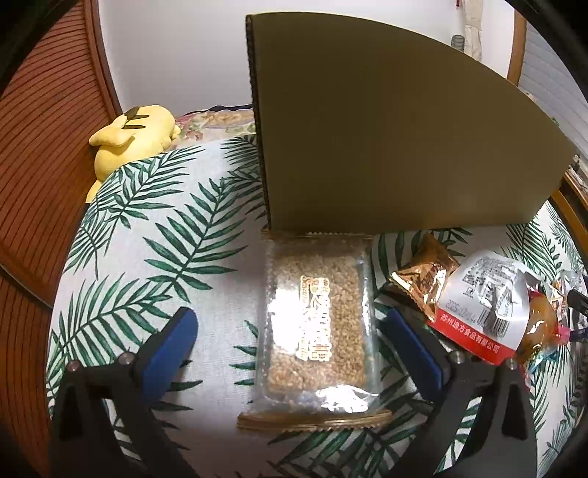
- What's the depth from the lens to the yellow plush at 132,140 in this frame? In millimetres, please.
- ~529 mm
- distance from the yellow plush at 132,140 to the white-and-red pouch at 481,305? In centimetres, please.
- ~84.1 cm
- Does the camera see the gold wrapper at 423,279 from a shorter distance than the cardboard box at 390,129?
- no
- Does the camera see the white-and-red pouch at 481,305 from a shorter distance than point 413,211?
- yes
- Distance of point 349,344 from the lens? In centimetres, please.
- ~8.8 cm
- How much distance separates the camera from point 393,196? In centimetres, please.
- ~11.6 cm
